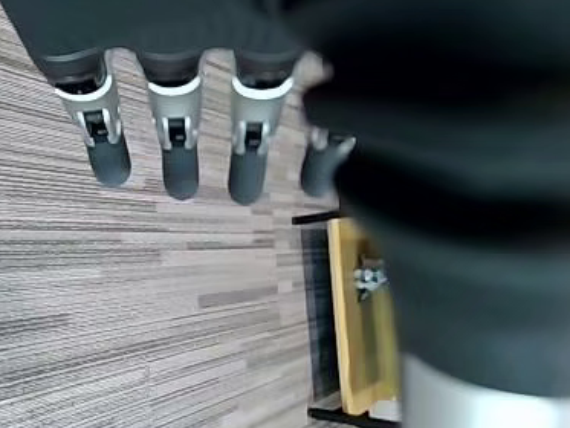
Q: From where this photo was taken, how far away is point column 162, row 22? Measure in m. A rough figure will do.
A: 0.08
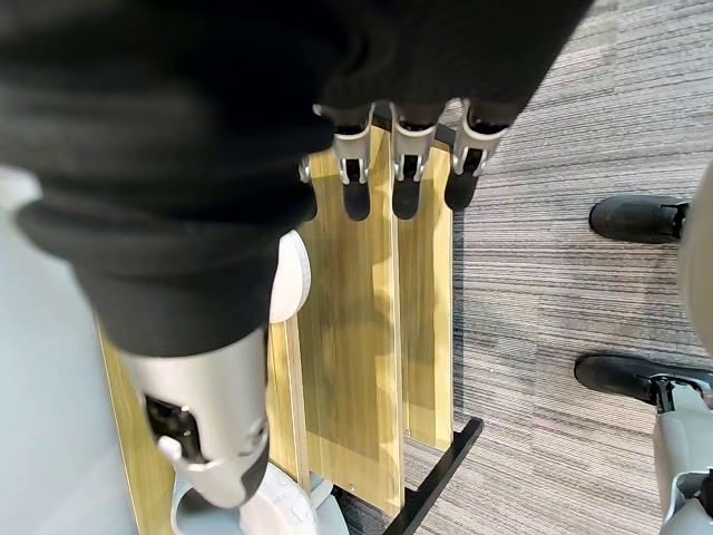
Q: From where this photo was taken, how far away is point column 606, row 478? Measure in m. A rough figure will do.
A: 0.58
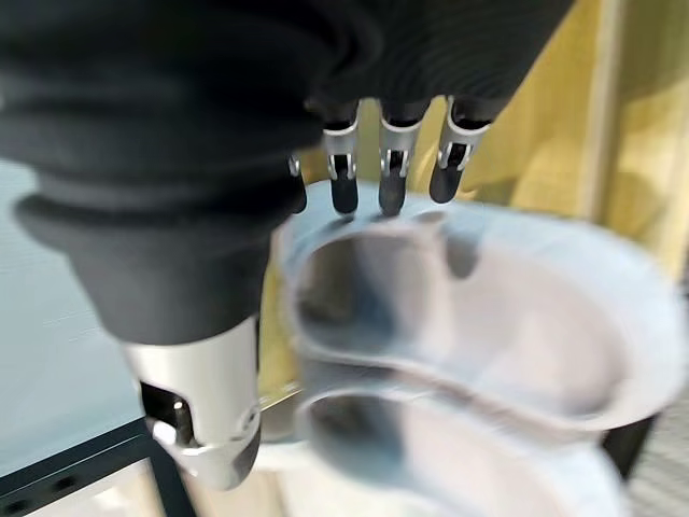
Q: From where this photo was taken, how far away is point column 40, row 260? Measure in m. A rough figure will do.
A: 0.16
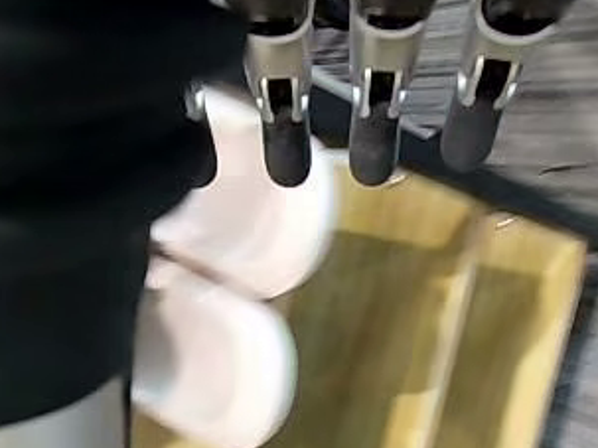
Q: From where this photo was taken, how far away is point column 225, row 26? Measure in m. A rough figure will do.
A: 0.06
